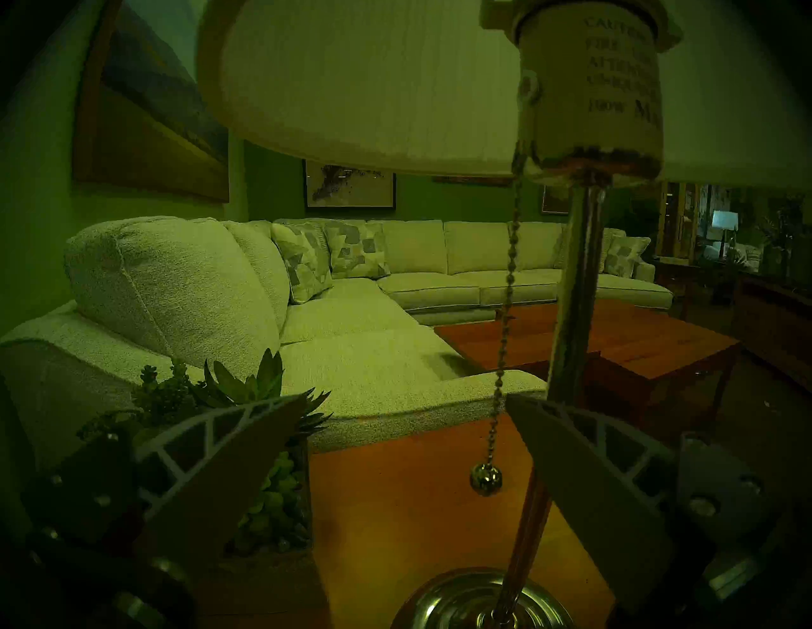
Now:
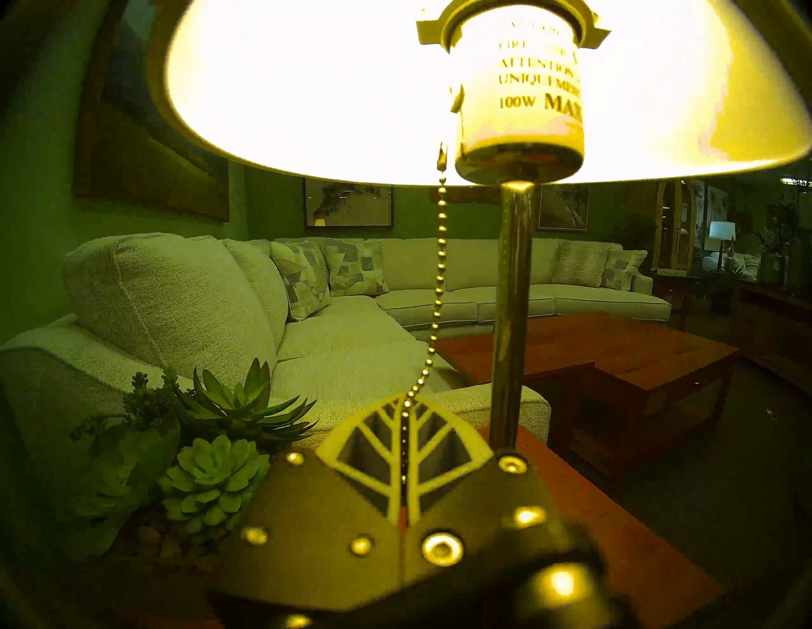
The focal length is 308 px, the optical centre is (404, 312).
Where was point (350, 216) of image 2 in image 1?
[351, 197]
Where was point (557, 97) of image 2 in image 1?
[646, 105]
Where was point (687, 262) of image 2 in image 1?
[689, 251]
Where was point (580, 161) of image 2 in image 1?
[658, 170]
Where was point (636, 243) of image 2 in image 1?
[639, 229]
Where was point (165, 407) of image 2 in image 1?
[176, 401]
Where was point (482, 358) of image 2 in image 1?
[491, 345]
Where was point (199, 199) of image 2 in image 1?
[198, 179]
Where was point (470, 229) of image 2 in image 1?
[474, 211]
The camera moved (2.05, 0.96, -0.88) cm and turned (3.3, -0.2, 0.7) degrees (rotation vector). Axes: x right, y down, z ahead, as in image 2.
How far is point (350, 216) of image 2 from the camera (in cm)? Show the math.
Match in image 1: (351, 197)
Lens distortion: small
With the camera's turn undone = (351, 197) rotated by (-3.3, 0.2, -0.7) degrees = (352, 217)
Shift in x = 352 - 350 = 2 px, too small to triangulate
Depth ≈ 267.6 cm
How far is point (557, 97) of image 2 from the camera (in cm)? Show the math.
Match in image 1: (646, 105)
Lens distortion: too large to triangulate
Depth ≈ 7.9 cm
